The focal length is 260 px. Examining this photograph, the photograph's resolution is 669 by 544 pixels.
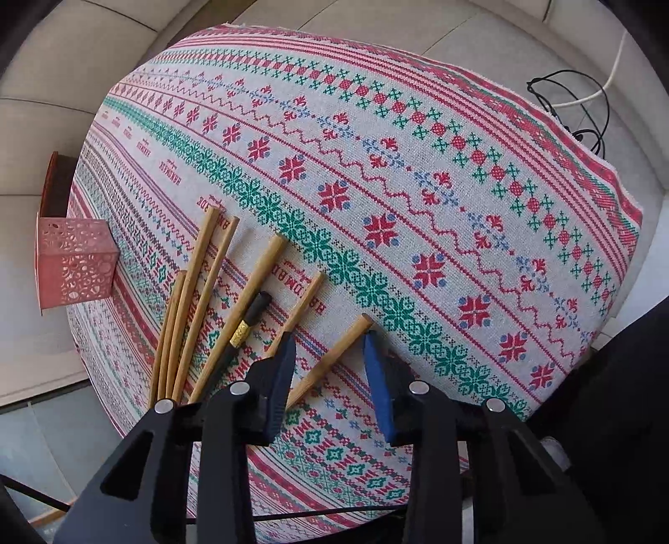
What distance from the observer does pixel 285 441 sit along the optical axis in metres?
0.146

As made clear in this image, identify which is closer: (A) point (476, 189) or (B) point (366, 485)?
(A) point (476, 189)

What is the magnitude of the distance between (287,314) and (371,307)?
46mm

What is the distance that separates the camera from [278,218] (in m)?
0.133

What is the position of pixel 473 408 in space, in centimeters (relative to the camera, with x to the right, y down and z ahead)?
(4.8, 4.5, 6.9)

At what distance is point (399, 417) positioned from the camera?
0.228 feet

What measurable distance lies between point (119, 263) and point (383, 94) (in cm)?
28.2

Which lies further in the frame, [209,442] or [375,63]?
[375,63]

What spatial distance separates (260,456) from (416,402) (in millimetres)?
153

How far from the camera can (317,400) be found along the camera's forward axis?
134 millimetres

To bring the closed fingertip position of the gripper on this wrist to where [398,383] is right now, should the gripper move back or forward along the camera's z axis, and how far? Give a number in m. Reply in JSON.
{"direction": "back", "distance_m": 0.049}

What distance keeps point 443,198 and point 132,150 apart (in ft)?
0.970

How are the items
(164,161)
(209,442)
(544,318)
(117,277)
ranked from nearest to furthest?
(209,442), (544,318), (164,161), (117,277)

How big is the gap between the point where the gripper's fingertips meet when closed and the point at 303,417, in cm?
5.2

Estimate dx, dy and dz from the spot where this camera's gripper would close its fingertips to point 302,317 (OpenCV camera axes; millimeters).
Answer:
(-16, -15, 4)

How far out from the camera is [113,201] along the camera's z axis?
0.208 m

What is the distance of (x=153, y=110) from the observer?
0.581 feet

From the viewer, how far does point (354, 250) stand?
0.395 feet

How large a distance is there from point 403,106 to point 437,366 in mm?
128

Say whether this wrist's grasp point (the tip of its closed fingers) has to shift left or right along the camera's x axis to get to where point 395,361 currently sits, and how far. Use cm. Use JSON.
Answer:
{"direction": "right", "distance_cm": 2.4}

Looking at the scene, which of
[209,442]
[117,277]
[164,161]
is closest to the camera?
[209,442]

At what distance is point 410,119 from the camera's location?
0.339ft

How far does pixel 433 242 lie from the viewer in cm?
10.7

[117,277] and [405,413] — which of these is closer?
[405,413]

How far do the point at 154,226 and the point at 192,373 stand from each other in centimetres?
12.4

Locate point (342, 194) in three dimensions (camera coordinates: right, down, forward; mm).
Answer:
(6, -39, 120)

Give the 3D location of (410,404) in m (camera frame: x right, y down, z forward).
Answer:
(0.026, 0.041, 0.073)
